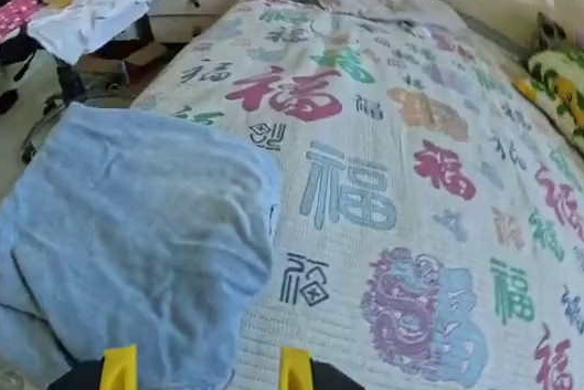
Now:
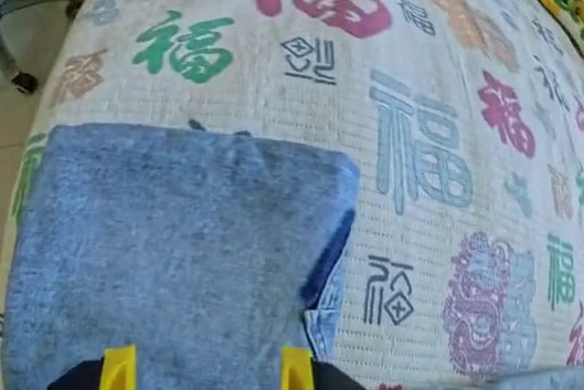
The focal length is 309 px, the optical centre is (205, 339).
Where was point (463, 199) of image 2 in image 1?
[385, 224]
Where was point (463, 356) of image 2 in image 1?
[389, 346]
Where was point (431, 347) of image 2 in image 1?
[349, 331]
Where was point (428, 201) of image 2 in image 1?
[348, 223]
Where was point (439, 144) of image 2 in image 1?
[366, 188]
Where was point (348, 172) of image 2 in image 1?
[258, 183]
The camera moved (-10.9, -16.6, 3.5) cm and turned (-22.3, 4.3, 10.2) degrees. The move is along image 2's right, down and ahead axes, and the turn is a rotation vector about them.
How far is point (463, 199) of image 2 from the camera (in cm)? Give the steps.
Match in image 1: (385, 224)
Lens distortion: too large to triangulate
Depth ~ 24.9 cm
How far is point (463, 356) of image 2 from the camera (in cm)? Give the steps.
Match in image 1: (389, 346)
Lens distortion: too large to triangulate
Depth ~ 26.8 cm
